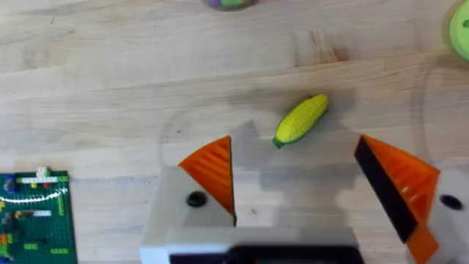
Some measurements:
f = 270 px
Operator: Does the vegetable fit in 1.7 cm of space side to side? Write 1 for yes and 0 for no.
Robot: 0
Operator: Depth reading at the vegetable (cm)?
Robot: Around 34.3 cm.
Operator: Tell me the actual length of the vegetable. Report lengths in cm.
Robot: Around 9.2 cm.
